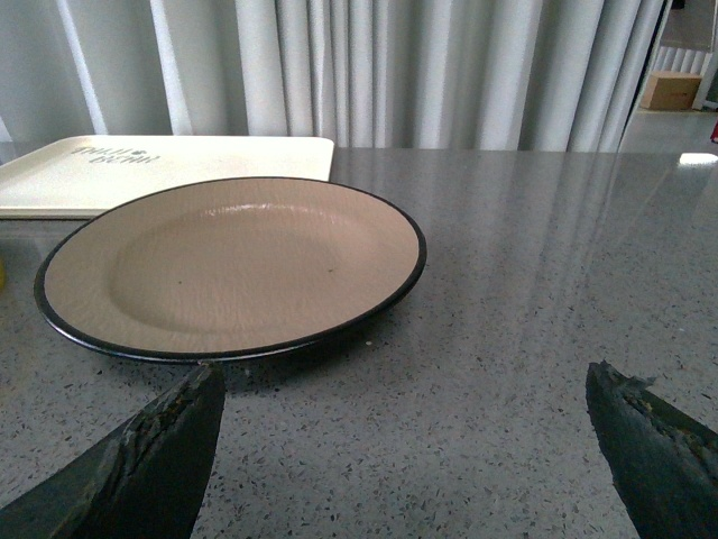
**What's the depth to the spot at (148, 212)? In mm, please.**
320 millimeters

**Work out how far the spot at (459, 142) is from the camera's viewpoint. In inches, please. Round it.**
27 inches

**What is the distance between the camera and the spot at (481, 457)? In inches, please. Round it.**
8 inches

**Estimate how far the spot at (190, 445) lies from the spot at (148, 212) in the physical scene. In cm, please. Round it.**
28 centimeters

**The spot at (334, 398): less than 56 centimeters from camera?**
yes

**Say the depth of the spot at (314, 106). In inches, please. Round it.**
25 inches

